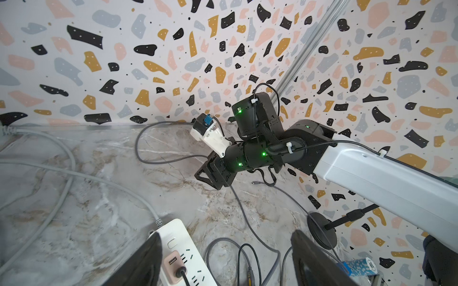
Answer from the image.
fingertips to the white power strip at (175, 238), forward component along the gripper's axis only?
~5.9in
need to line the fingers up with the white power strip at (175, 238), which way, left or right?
left
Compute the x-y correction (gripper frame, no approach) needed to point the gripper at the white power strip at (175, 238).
left by 4.0in and down by 8.3in
